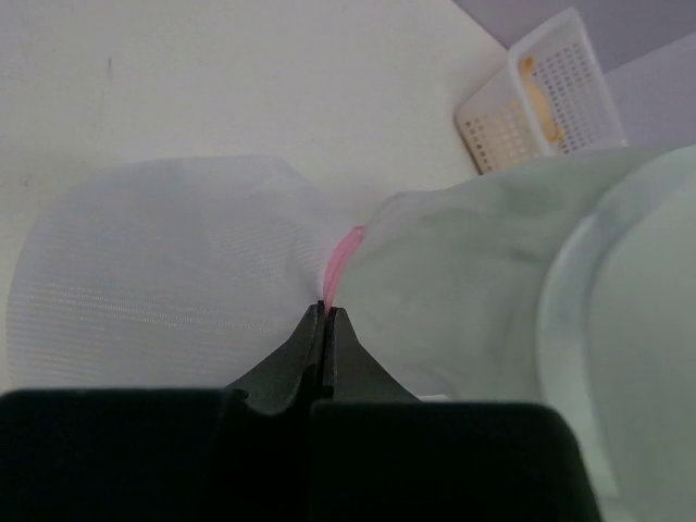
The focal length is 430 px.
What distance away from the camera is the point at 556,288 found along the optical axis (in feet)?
0.432

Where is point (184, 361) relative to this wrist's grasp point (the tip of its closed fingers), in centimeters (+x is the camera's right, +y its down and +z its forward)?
(-8.8, 3.9, 9.6)

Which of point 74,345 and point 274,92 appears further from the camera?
point 274,92

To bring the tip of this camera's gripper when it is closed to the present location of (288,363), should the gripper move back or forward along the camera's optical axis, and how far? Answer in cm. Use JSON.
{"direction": "back", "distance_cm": 5.7}

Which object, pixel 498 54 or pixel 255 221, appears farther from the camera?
pixel 498 54

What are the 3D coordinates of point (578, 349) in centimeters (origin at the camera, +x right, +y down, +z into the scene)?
(7.1, 2.6, 13.0)

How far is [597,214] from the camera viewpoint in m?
0.131

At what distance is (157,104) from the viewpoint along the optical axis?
288 mm

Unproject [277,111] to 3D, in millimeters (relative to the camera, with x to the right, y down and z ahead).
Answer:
(-58, -128, 357)

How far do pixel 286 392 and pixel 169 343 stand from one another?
0.188 meters

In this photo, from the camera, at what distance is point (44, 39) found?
9.81 inches

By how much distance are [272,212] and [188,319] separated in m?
0.105

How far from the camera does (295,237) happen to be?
0.322m

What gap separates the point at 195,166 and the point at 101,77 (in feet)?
0.251

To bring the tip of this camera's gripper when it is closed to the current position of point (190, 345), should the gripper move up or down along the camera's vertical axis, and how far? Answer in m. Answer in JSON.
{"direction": "down", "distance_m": 0.030}

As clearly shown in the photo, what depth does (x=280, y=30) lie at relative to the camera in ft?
1.230

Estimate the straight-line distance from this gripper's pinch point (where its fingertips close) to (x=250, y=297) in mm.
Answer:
142

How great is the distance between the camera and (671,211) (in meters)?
0.125

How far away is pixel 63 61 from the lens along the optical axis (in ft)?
0.834

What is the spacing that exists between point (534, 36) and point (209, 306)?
1.623ft

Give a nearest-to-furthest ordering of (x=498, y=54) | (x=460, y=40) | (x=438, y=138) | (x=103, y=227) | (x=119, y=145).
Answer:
(x=103, y=227)
(x=119, y=145)
(x=438, y=138)
(x=460, y=40)
(x=498, y=54)

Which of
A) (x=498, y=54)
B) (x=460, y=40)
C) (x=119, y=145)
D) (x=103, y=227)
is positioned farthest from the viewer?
(x=498, y=54)

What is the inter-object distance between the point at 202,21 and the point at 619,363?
0.350 meters

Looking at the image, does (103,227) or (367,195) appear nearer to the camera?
(103,227)

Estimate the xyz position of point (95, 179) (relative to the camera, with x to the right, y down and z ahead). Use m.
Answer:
(-0.150, -0.050, 0.252)

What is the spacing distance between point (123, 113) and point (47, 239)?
0.097m

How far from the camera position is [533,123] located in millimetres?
452
